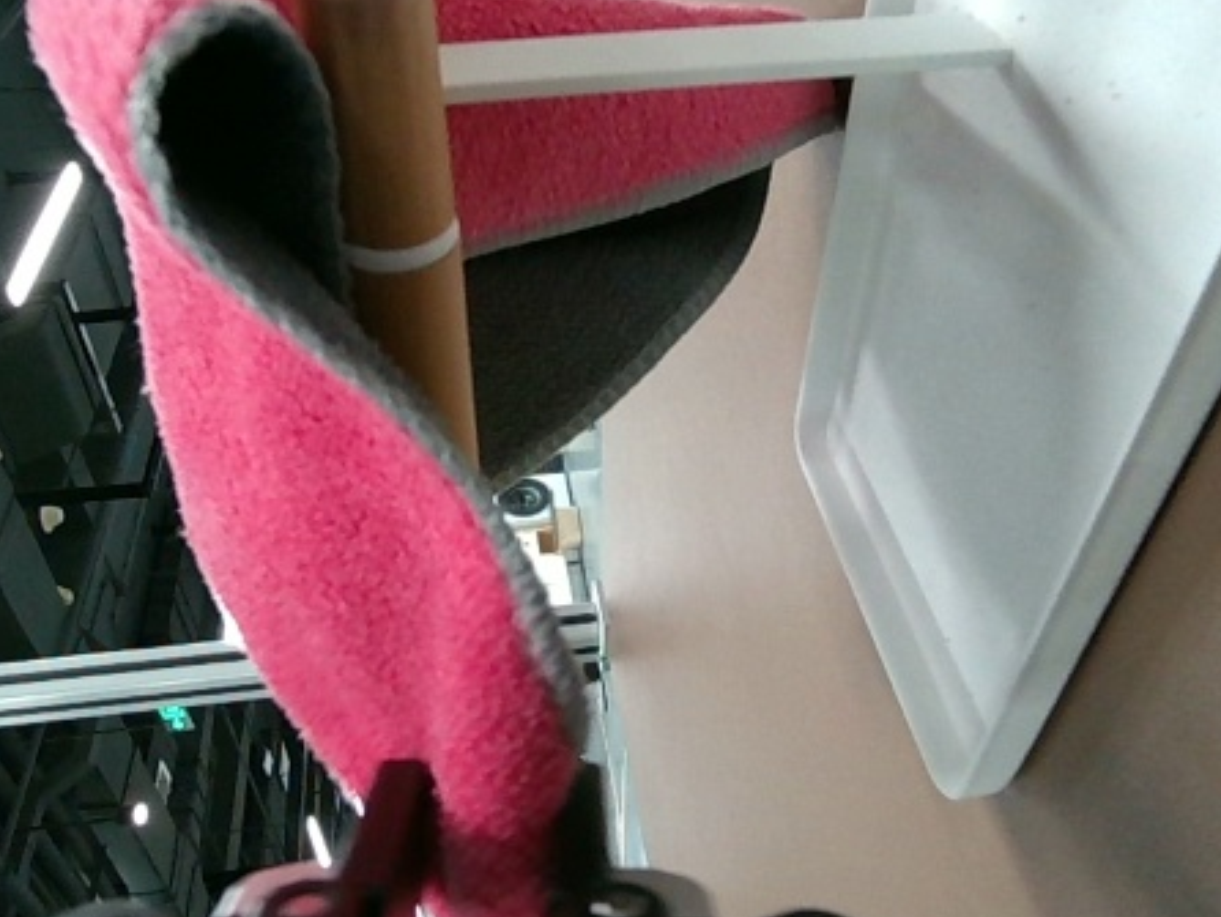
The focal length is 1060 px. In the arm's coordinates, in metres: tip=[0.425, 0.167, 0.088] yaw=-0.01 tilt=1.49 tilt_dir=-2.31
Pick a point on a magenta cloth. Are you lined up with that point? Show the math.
Magenta cloth: pixel (362, 559)
Where the gripper would land if it went straight down: (1071, 741)
Error right in the image ≈ -0.023 m
Error up in the image ≈ 0.046 m
Image right, in the arm's axes = (cos(yaw), sin(yaw)) = (cos(-0.01), sin(-0.01)) = (1.000, -0.010)
Image up, in the arm's axes = (-sin(yaw), cos(yaw)) = (0.010, 1.000)
Move = error right · image right + error up · image up = -0.023 · (1.000, -0.010) + 0.046 · (0.010, 1.000) = (-0.023, 0.046) m
Goal = tip + move = (0.425, 0.167) + (-0.023, 0.046) = (0.402, 0.213) m
Distance to move = √((-0.023)² + 0.046²) = 0.051 m
Lined up (within 0.02 m)? 0.051 ≥ 0.02, so no
